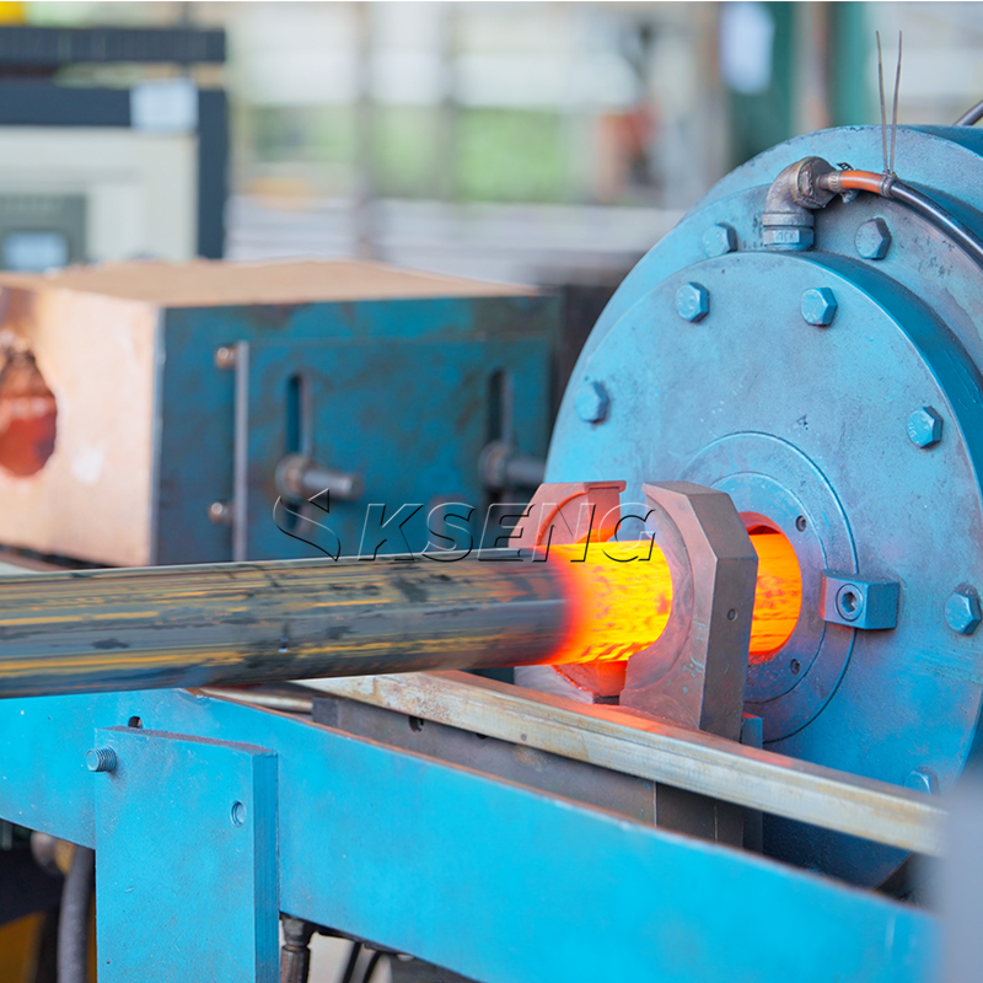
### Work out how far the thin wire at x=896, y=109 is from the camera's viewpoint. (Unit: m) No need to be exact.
approx. 1.52 m

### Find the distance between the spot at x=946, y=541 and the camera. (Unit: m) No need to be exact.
approx. 1.46 m

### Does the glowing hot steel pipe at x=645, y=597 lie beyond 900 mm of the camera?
yes

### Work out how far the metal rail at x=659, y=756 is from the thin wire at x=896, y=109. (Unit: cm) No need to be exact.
approx. 45 cm

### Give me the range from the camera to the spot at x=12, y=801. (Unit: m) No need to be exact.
approx. 1.73 m

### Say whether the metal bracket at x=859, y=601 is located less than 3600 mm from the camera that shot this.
yes

